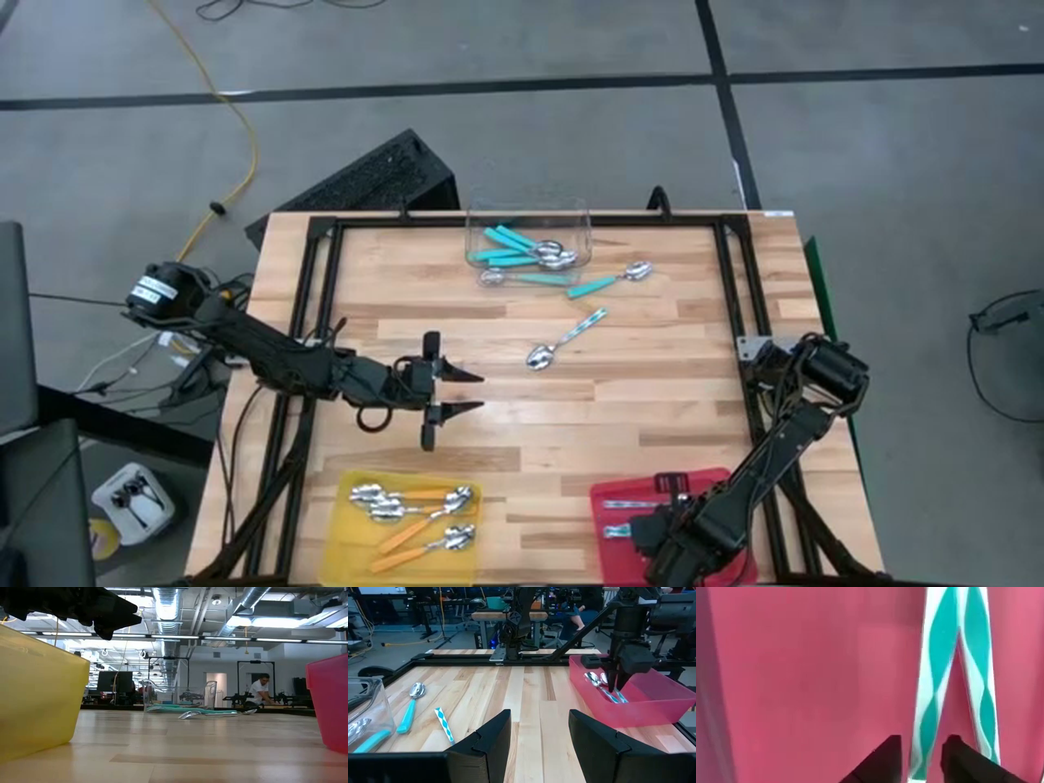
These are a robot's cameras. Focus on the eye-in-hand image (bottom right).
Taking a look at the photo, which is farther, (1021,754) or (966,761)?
(1021,754)

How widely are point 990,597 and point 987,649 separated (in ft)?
0.060

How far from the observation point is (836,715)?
122mm

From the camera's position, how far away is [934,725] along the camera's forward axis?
10.2 centimetres

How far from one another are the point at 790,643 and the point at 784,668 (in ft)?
0.033

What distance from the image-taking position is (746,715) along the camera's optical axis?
0.127m

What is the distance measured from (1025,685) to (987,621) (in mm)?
32

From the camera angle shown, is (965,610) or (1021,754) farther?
(1021,754)

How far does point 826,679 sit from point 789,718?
23 millimetres

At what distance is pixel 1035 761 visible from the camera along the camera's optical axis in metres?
0.114

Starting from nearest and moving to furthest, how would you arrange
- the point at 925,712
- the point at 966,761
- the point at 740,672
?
the point at 966,761
the point at 925,712
the point at 740,672

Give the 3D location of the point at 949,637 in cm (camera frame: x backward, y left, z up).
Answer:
(-9.2, -2.5, 1.5)

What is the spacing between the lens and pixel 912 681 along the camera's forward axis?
114mm

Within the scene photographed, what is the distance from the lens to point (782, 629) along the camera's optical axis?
0.376 ft

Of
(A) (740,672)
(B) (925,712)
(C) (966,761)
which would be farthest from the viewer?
(A) (740,672)

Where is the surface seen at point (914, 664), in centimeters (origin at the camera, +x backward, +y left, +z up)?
(-11.2, -1.7, 0.8)

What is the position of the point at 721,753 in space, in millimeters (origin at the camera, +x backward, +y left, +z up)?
(-132, 64, -30)

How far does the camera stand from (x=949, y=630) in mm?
91

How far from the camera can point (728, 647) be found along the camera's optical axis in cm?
12.0

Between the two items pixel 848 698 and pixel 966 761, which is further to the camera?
pixel 848 698

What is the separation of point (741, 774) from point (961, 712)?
99 mm

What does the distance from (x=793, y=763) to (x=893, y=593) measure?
81mm

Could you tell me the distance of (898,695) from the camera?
116 mm
